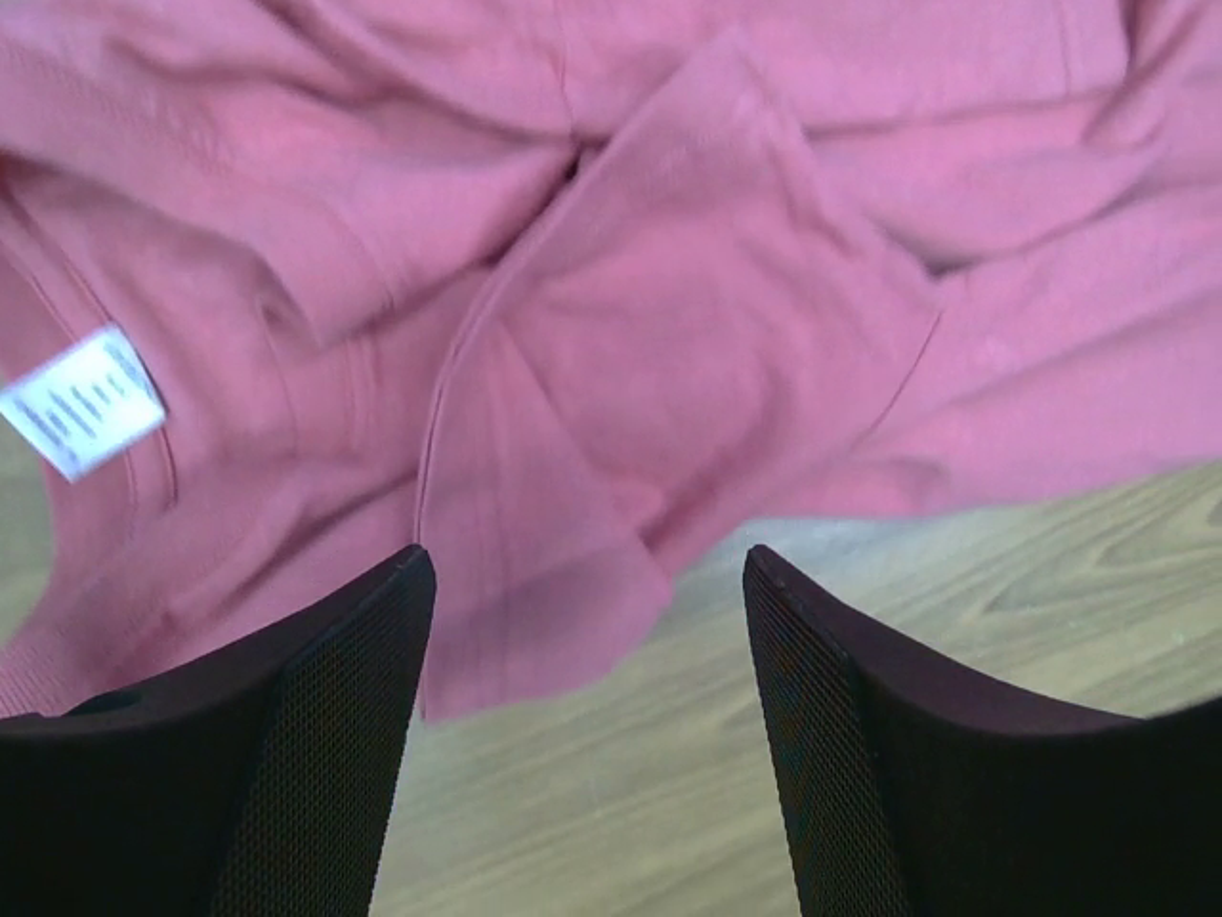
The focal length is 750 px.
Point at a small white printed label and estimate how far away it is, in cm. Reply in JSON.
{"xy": [79, 404], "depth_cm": 19.7}
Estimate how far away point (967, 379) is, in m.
0.21
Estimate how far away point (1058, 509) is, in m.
0.26
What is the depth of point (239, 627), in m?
0.21
